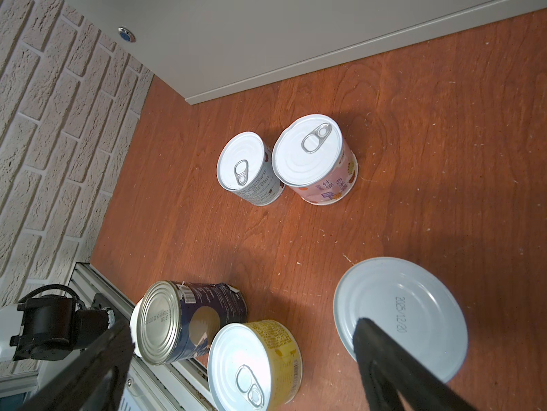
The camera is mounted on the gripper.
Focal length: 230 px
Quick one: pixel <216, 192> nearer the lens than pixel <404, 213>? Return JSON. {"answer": false}
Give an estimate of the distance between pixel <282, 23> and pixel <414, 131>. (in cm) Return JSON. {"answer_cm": 19.2}
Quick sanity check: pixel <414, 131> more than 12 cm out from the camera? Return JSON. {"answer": true}
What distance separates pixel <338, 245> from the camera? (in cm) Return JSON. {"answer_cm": 26.1}
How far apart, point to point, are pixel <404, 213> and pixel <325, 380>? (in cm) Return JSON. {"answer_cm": 16.7}
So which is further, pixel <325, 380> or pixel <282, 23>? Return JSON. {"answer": "pixel <282, 23>"}
